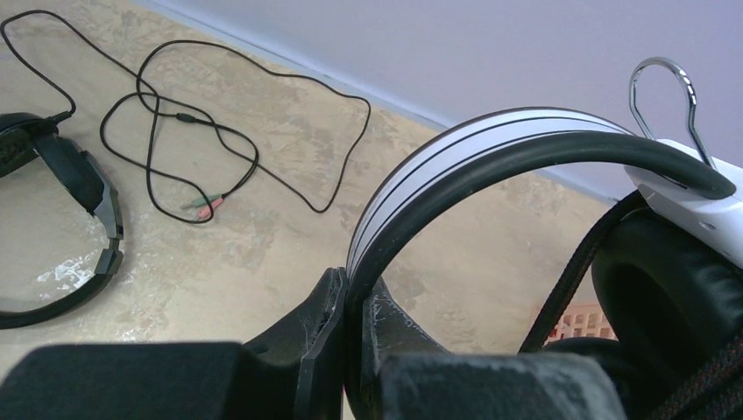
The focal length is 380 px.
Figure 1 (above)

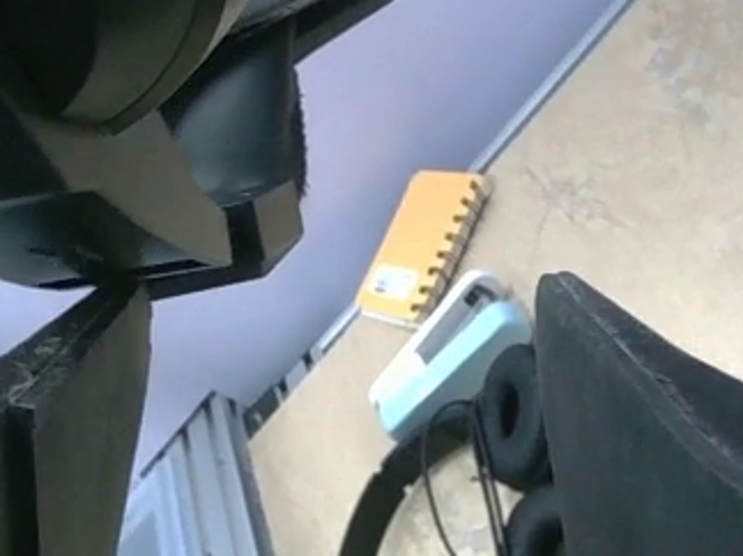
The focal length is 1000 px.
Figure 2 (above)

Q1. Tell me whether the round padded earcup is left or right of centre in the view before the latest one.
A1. left

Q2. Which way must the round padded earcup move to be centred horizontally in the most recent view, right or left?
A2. left

